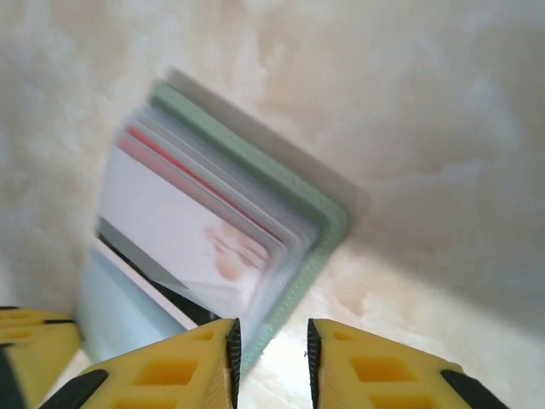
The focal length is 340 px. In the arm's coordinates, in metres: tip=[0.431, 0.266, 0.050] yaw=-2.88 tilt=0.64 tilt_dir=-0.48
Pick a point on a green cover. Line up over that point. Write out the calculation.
Green cover: at (320, 209)
Going straight down, the gripper lands at: (321, 298)
Gap right in the image: about 0.000 m
Gap up in the image: about 0.034 m
Image right, in the arm's axes = (cos(yaw), sin(yaw)) = (cos(-2.88), sin(-2.88)) = (-0.966, -0.259)
Image up, in the arm's axes = (-sin(yaw), cos(yaw)) = (0.259, -0.966)
Move = gap right * image right + gap up * image up = 0.000 * (-0.966, -0.259) + 0.034 * (0.259, -0.966) = (0.009, -0.033) m
Target = tip + move = (0.431, 0.266) + (0.009, -0.033) = (0.440, 0.233) m
Distance to move = sqrt(0.009^2 + (-0.033)^2) = 0.034 m
Lined up before moving (within 0.02 m)? 0.034 >= 0.02, so no
